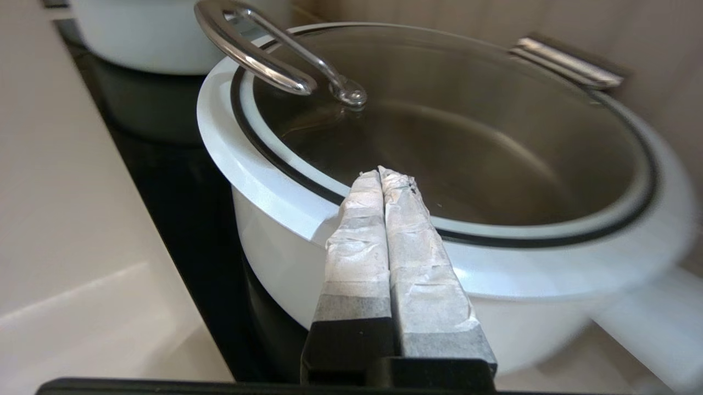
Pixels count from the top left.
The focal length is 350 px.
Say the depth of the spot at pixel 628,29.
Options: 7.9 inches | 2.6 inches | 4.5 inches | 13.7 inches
13.7 inches
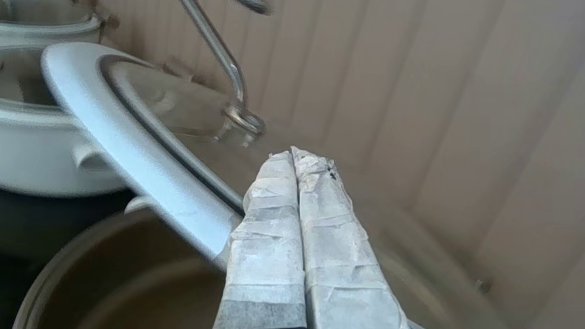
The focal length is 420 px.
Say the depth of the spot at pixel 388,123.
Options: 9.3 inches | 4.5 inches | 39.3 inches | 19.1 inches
19.1 inches
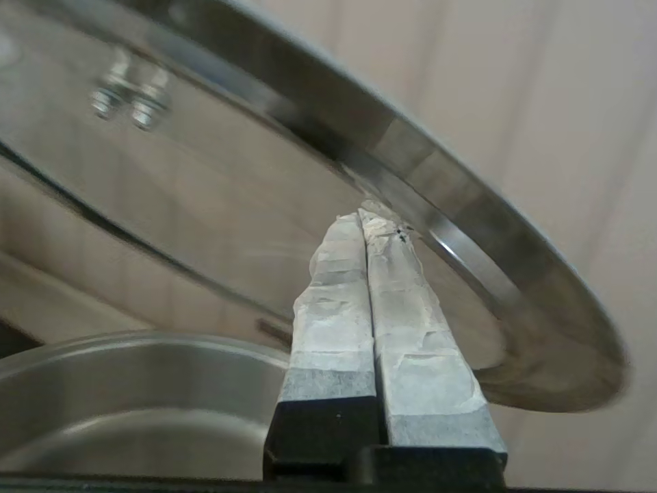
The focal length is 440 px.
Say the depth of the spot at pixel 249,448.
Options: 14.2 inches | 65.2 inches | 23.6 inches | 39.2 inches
14.2 inches
